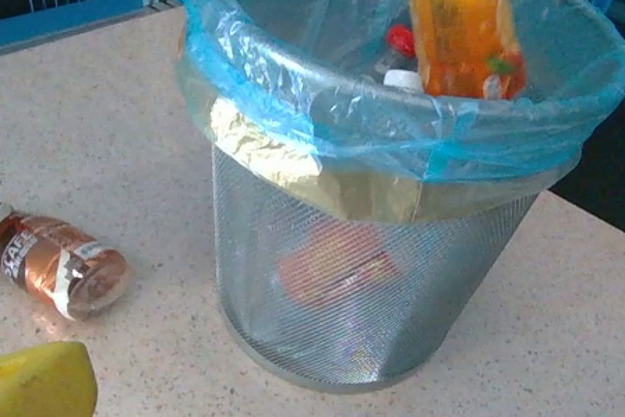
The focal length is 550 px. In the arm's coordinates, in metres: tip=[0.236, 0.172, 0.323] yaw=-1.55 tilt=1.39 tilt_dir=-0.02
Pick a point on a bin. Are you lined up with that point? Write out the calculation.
Bin: at (370, 201)
Going straight down, the gripper lands: below the picture
Gap right in the picture ~ 0.023 m
Gap up in the picture ~ 0.144 m
Picture right, in the arm's axes = (cos(yaw), sin(yaw)) = (cos(-1.55), sin(-1.55)) = (0.021, -1.000)
Picture up, in the arm's axes = (-sin(yaw), cos(yaw)) = (1.000, 0.021)
Move = gap right * picture right + gap up * picture up = 0.023 * (0.021, -1.000) + 0.144 * (1.000, 0.021) = (0.144, -0.020) m
Goal = tip + move = (0.236, 0.172) + (0.144, -0.020) = (0.380, 0.152) m
Distance to move = sqrt(0.144**2 + (-0.020)**2) = 0.145 m
Lined up (within 0.02 m)? 0.145 >= 0.02, so no
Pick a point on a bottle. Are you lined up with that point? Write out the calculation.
Bottle: at (78, 275)
Going straight down, the gripper lands: below the picture
Gap right in the picture ~ -0.154 m
Gap up in the picture ~ 0.210 m
Picture right, in the arm's axes = (cos(yaw), sin(yaw)) = (cos(-1.55), sin(-1.55)) = (0.021, -1.000)
Picture up, in the arm's axes = (-sin(yaw), cos(yaw)) = (1.000, 0.021)
Move = gap right * picture right + gap up * picture up = -0.154 * (0.021, -1.000) + 0.210 * (1.000, 0.021) = (0.207, 0.158) m
Goal = tip + move = (0.236, 0.172) + (0.207, 0.158) = (0.443, 0.330) m
Distance to move = sqrt(0.207**2 + 0.158**2) = 0.260 m
Lined up (within 0.02 m)? 0.260 >= 0.02, so no
